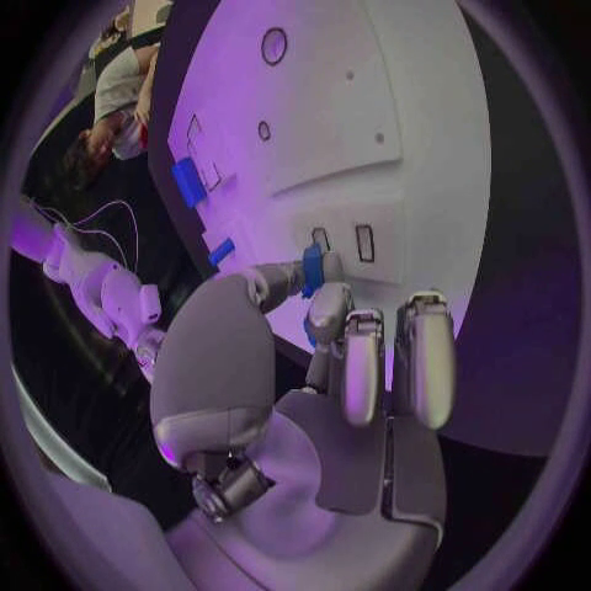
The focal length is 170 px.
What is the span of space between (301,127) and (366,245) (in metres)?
0.076

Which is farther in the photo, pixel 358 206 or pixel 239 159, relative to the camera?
pixel 239 159

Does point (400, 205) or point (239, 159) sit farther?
point (239, 159)

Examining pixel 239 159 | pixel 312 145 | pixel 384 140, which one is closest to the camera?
pixel 384 140

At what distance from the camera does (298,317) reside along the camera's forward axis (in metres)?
0.252

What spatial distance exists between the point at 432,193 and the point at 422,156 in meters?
0.017

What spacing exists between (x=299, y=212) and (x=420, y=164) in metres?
0.092

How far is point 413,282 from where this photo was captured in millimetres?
104

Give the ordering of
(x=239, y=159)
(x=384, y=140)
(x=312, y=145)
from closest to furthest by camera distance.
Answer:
(x=384, y=140), (x=312, y=145), (x=239, y=159)

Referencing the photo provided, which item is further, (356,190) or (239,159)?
(239,159)

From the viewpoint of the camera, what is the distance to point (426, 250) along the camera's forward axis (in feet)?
0.283

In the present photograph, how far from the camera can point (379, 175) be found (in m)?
0.082

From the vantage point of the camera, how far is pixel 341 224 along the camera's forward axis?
4.40 inches

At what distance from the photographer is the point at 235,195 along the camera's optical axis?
0.566 feet

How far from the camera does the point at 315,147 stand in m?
0.089

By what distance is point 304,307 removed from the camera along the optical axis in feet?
0.733

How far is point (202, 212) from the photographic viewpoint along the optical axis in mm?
261

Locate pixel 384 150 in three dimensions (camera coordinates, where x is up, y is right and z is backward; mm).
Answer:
(60, 45, -68)

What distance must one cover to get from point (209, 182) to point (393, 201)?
18.1cm

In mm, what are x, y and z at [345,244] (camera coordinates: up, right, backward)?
(30, 35, -119)

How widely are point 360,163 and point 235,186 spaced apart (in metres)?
0.140

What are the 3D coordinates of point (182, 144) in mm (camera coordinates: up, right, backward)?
(183, -173, -178)

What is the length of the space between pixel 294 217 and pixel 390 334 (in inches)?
4.96
